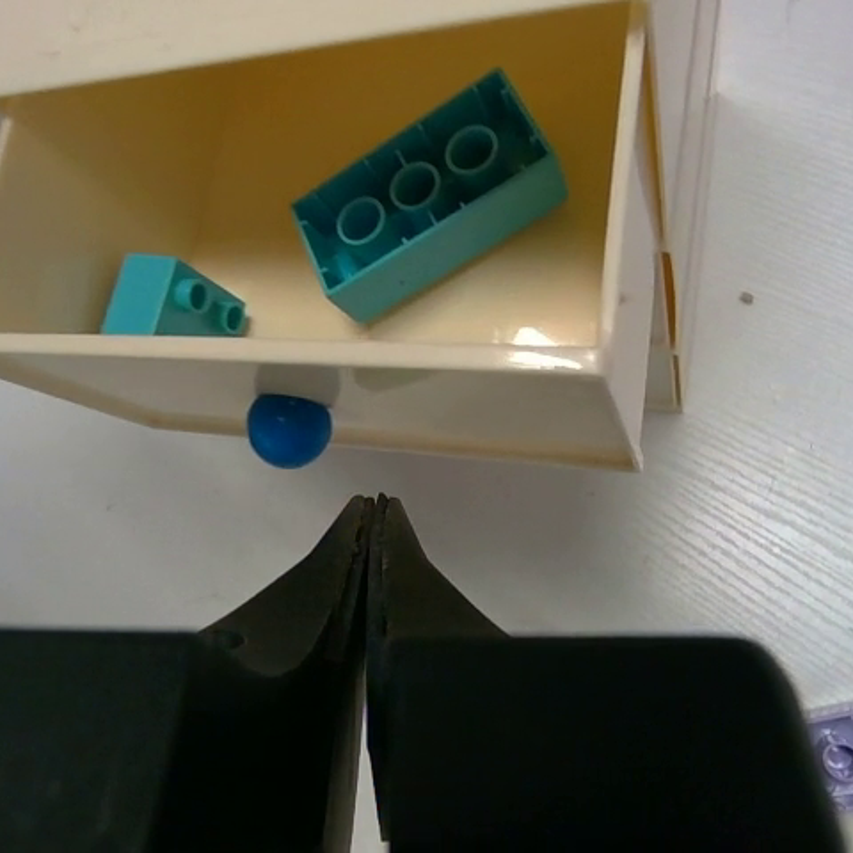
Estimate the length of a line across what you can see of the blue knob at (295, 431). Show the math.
True size ≈ 1.9 cm
Edge pixels: (247, 431), (331, 431)
Size in pixels = 331 − 247 = 84 px
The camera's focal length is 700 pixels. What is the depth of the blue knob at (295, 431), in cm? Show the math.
Depth = focal length × true size / size in pixels = 700 × 1.9 / 84 = 15.8 cm
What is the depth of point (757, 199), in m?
0.326
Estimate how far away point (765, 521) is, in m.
0.293
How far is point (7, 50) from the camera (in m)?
0.163
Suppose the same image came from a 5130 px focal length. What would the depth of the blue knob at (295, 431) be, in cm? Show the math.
Depth = focal length × true size / size in pixels = 5130 × 1.9 / 84 = 116.0 cm
